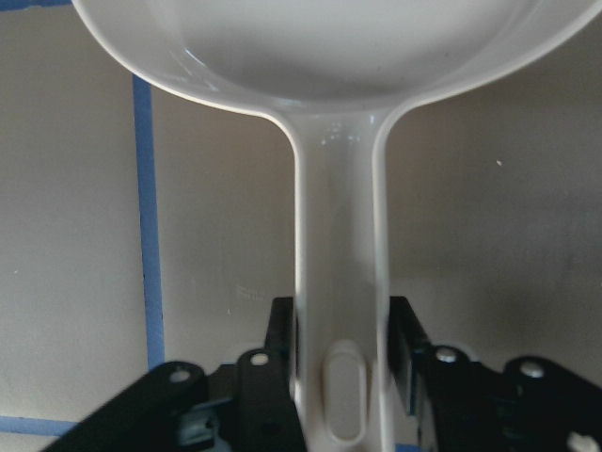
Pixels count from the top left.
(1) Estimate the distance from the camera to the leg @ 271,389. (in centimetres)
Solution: Can't see any leg
